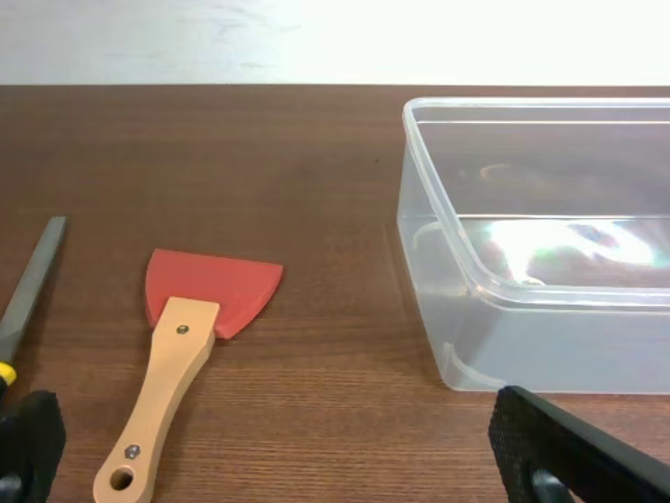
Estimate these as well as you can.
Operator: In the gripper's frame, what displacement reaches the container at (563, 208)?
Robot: 22.4 centimetres right, 5.4 centimetres down and 26.7 centimetres forward
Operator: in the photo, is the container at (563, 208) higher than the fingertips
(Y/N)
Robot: Y
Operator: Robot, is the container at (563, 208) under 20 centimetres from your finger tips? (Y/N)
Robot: N
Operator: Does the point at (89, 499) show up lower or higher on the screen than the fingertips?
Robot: lower
